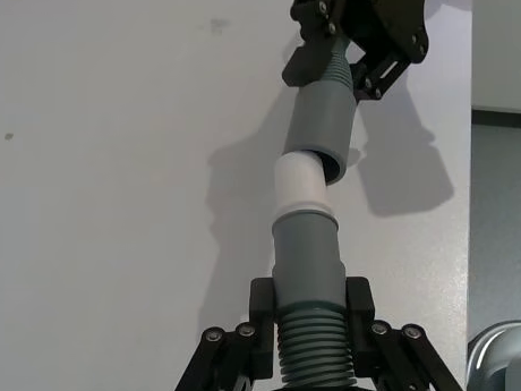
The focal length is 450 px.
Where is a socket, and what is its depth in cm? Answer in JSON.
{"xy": [325, 128], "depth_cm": 19.6}
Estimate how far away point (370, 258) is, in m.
0.268
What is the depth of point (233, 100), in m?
0.326
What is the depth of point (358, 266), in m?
0.265
